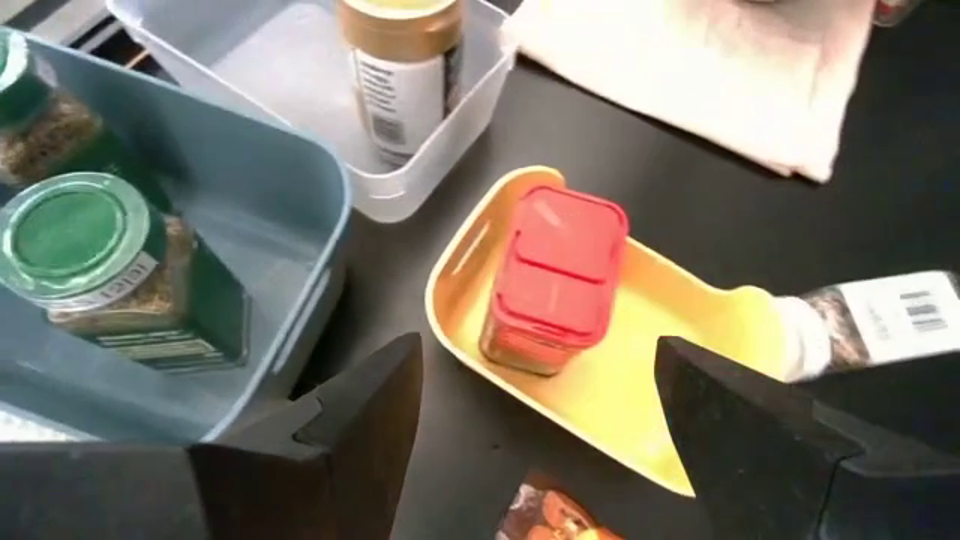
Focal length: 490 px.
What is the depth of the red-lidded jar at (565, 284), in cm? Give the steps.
Actual size ≈ 4.7 cm
Opposite edges: (500, 267), (614, 297)
Size in the image = √((614 - 500)² + (297 - 267)²) = 118 px
Depth = focal length × actual size / size in the image = 490 × 4.7 / 118 = 19.5 cm
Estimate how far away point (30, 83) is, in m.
0.177
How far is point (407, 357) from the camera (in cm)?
9.2
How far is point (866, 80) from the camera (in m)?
0.361
